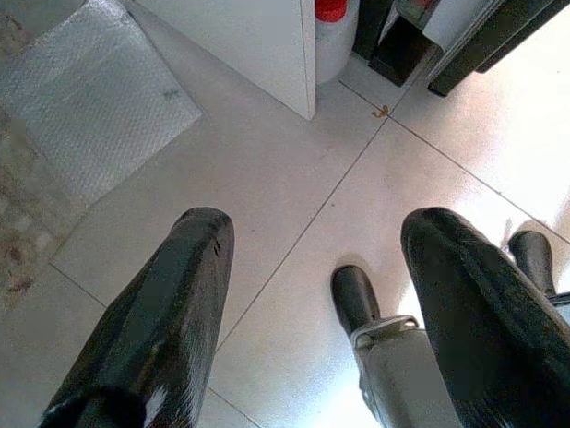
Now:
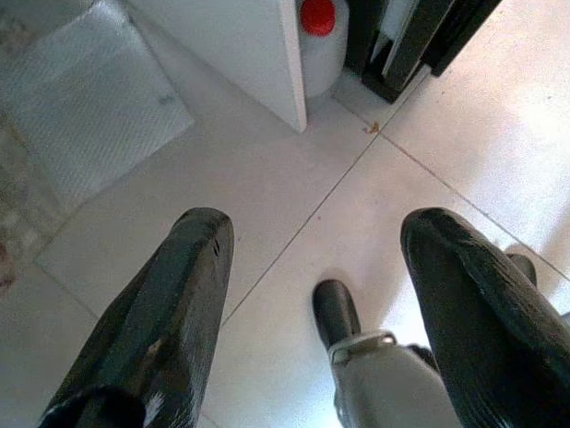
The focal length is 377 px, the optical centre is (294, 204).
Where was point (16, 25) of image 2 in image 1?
[11, 23]
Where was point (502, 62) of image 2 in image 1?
hidden
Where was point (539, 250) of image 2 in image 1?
[553, 226]
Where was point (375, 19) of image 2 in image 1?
[385, 2]
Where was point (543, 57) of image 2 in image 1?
[552, 30]
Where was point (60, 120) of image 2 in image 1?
[65, 120]
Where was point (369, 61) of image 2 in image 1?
[377, 45]
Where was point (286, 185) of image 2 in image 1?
[298, 174]
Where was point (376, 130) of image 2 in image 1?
[386, 114]
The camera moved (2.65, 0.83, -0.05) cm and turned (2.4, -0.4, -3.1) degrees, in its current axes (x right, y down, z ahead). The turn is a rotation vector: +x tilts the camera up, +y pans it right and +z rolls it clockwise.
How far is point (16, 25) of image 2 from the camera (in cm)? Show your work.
Same point in image 1: (11, 23)
Lens distortion: small
With the camera's turn undone = (11, 23) rotated by (-2.4, 0.4, 3.1) degrees = (30, 28)
Parallax in x = 30 − 16 = 14 px
Pixels from centre = 30 − 294 = -264 px
Depth = (focal length × move right − pixels from centre × move ahead) ÷ parallax = (377 × 2.65 − (-264) × (-0.05)) ÷ 14 = (999.05 − 13.2) ÷ 14 = 985.85 ÷ 14 = 70.4 cm
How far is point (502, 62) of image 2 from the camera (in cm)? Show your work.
Same point in image 1: hidden, so can't triangulate
Depth ≈ 65.2 cm
